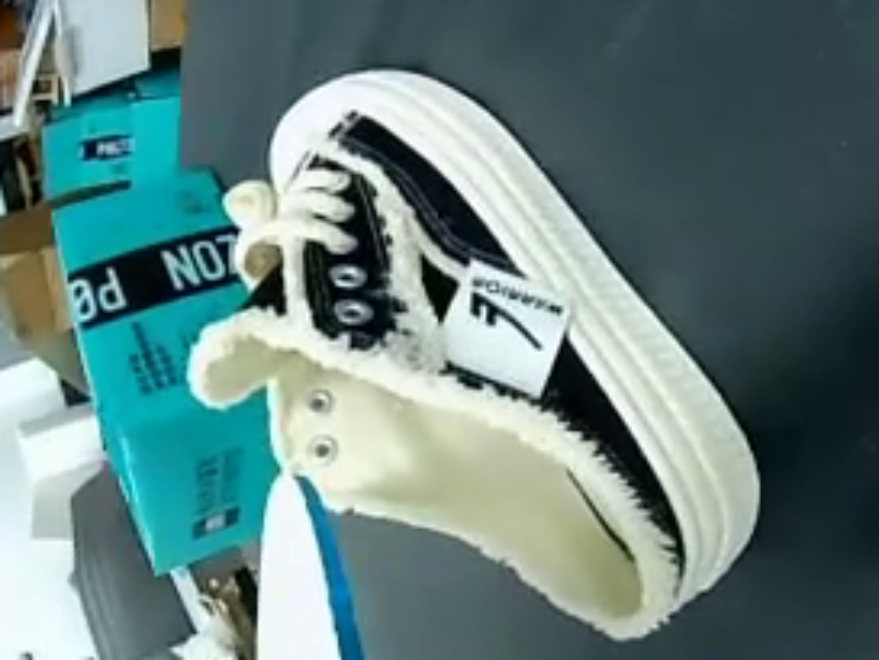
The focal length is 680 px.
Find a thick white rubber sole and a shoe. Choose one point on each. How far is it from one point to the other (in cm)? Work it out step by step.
Thick white rubber sole: pixel (697, 452), depth ~ 18.3 cm
Shoe: pixel (468, 375), depth ~ 19.2 cm
Gap in the image plane ~ 6.9 cm
Depth gap = 19.2 - 18.3 = 0.9 cm
Total distance = sqrt(gap in the image plane**2 + depth gap**2) = sqrt(6.9**2 + 0.9**2) = 7.0 cm
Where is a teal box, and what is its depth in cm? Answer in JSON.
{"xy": [146, 252], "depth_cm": 47.8}
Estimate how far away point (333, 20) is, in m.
0.307
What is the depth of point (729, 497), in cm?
18.6
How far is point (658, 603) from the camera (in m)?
0.187
